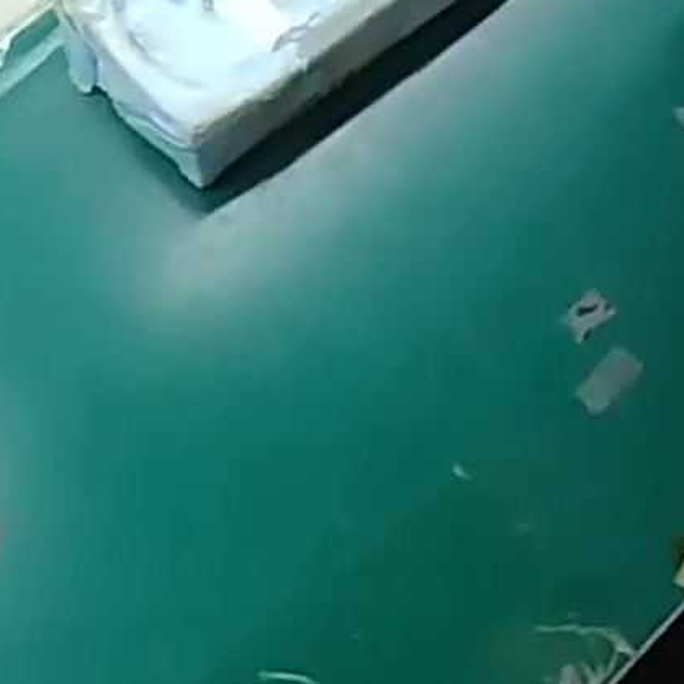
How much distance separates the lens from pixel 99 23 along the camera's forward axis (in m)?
0.395

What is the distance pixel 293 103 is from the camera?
404mm

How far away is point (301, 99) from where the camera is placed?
40.5 centimetres

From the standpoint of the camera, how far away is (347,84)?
1.393 ft

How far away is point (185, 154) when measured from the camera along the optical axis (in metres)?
0.394

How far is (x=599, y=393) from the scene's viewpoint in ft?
1.270

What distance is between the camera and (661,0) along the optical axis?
45.4cm
